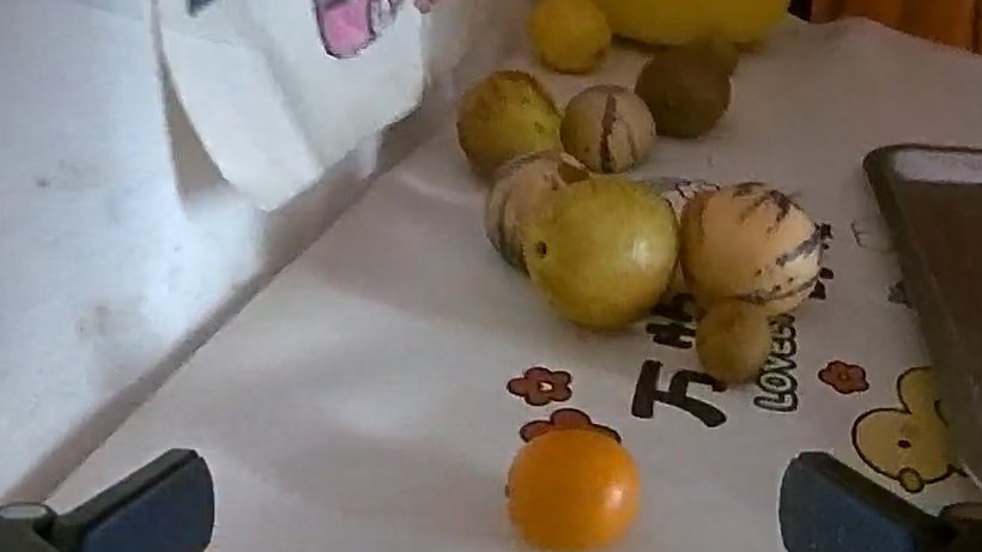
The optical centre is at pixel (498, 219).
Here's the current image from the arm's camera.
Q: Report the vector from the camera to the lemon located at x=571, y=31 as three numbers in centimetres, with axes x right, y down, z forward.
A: (5.1, -14.3, 59.1)
